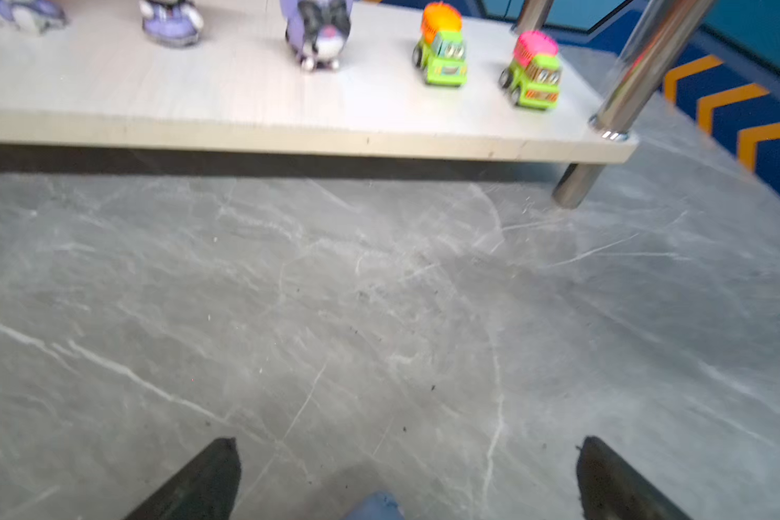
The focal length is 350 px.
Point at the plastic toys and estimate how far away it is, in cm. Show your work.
Position in the image: (441, 54)
Edge pixels: (438, 2), (441, 85)
Span in pixels = √((441 - 438)² + (85 - 2)²) = 83 px
Actual span ≈ 5.5 cm
Depth = focal length · actual span / span in pixels = 350 · 5.5 / 83 = 23.2 cm
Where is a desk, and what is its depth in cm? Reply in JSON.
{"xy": [407, 303], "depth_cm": 21.7}
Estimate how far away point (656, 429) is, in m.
0.200
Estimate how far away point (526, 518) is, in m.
0.161
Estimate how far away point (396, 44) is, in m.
0.282
